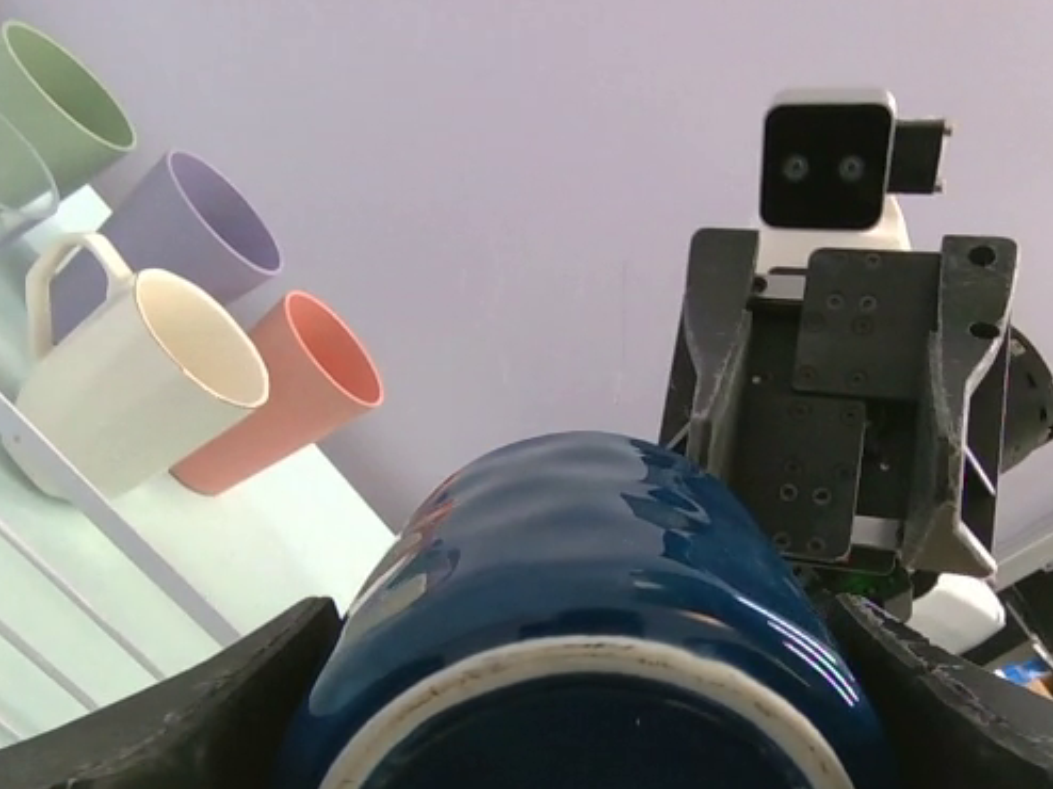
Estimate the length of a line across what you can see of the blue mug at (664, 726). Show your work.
Physical size ≈ 7.0 cm
Endpoints: (293, 726), (879, 726)
Apparent size = 879 − 293 = 586 px
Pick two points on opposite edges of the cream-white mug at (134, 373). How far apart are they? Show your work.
Physical size ≈ 12.1 cm
Endpoints: (30, 269), (203, 442)
Apparent size = √((203 − 30)² + (442 − 269)²) = 245 px
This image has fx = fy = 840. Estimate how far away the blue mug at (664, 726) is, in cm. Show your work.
Distance = focal length × physical size / apparent size = 840 × 7.0 / 586 = 10.0 cm
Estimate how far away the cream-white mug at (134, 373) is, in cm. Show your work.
Distance = focal length × physical size / apparent size = 840 × 12.1 / 245 = 41.5 cm
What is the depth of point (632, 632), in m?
0.092
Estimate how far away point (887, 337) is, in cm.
25.5
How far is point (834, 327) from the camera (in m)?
0.260
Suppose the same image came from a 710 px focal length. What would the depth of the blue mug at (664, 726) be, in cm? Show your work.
Distance = focal length × physical size / apparent size = 710 × 7.0 / 586 = 8.5 cm
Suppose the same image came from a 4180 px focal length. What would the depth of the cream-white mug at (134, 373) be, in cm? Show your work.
Distance = focal length × physical size / apparent size = 4180 × 12.1 / 245 = 206.4 cm
